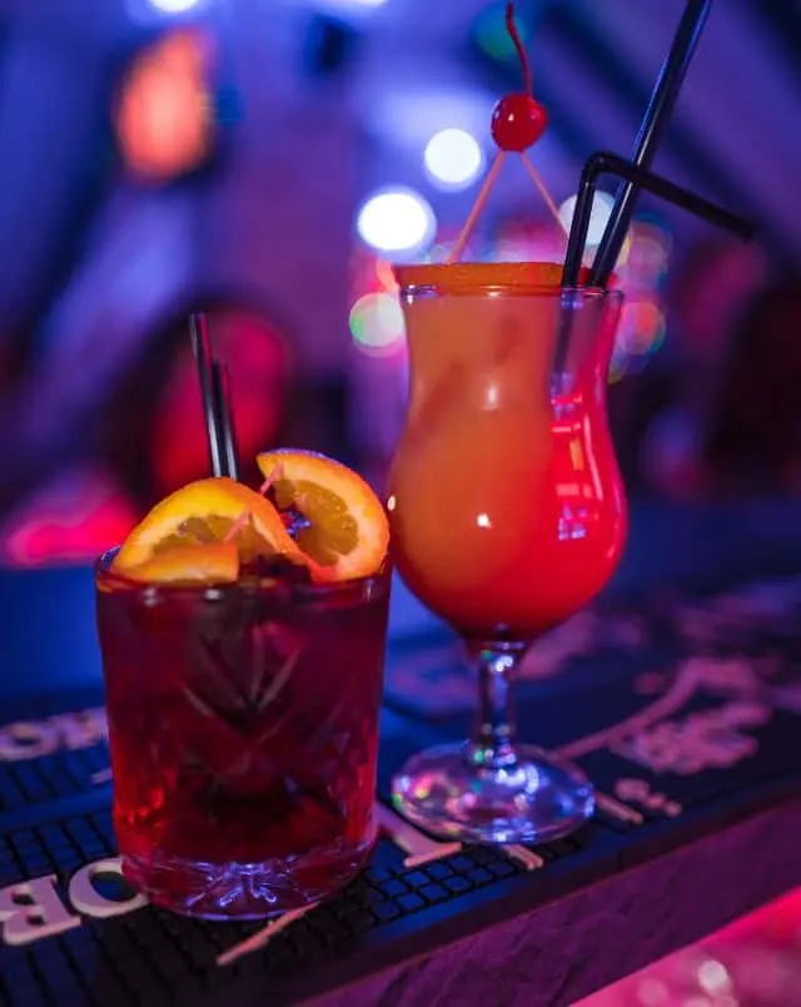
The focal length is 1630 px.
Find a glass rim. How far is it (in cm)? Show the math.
Location: (232, 586)
Edges: (96, 581), (387, 586)
Span in the image = sqrt((387 - 96)^2 + (586 - 581)^2) = 291 px
True span: about 8.5 cm
Distance = focal length * true span / span in the image = 1630 * 8.5 / 291 = 47.6 cm
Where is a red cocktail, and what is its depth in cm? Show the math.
Location: (239, 708)
Edges: (228, 482), (250, 914)
Span in the image = sqrt((250 - 228)^2 + (914 - 482)^2) = 433 px
True span: about 12.8 cm
Distance = focal length * true span / span in the image = 1630 * 12.8 / 433 = 48.2 cm
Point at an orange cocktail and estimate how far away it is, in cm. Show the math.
Location: (503, 499)
Edges: (483, 834), (513, 263)
Span in the image = sqrt((513 - 483)^2 + (834 - 263)^2) = 572 px
True span: about 20.0 cm
Distance = focal length * true span / span in the image = 1630 * 20.0 / 572 = 57.0 cm
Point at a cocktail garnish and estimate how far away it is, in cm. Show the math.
Location: (205, 534)
Edges: (118, 554), (280, 519)
Span in the image = sqrt((280 - 118)^2 + (554 - 519)^2) = 166 px
True span: about 4.9 cm
Distance = focal length * true span / span in the image = 1630 * 4.9 / 166 = 48.1 cm
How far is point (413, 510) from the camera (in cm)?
57.5
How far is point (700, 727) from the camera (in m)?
0.638
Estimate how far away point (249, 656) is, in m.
0.475
